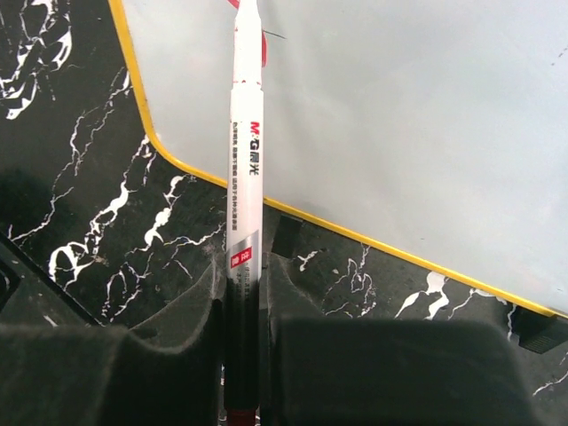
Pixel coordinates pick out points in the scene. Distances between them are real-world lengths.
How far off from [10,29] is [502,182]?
0.331 metres

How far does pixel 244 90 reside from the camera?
0.107 m

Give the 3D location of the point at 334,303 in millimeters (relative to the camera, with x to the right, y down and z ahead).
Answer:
(32, 57, 246)

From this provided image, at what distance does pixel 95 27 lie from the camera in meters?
0.262

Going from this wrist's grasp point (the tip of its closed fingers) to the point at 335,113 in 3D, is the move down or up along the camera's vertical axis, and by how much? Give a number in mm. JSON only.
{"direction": "up", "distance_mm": 59}

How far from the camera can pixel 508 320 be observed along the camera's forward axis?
23.3cm

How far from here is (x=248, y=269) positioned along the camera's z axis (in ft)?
0.351

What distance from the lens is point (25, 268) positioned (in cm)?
27.6

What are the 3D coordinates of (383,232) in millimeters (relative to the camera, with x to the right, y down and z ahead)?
(53, 11, 209)

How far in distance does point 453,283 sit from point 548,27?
16.3 cm

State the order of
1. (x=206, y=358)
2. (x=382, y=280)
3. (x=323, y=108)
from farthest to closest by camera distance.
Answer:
(x=382, y=280) → (x=323, y=108) → (x=206, y=358)

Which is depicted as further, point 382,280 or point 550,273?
point 382,280

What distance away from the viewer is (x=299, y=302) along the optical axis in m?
0.092

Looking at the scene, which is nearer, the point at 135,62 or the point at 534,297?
the point at 135,62

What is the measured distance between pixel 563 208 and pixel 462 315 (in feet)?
0.349

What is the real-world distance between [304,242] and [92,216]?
0.151 meters

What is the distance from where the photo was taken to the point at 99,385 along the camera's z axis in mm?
30

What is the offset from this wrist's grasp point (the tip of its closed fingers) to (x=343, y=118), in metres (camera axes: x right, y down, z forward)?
(0.038, -0.057, 0.009)

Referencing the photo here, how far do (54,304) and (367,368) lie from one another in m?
0.304

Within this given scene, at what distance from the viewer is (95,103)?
0.864 feet

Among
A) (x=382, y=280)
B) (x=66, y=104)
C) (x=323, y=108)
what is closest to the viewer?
(x=323, y=108)

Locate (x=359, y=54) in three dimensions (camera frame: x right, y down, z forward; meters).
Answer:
(0.026, -0.054, 0.133)

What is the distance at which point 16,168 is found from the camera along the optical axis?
272mm

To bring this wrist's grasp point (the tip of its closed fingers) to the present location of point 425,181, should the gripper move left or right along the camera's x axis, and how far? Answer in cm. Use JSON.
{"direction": "right", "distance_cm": 7.5}

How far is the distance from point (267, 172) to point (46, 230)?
0.590ft

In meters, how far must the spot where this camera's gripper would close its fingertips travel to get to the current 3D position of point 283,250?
0.101

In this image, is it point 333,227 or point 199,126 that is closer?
point 199,126
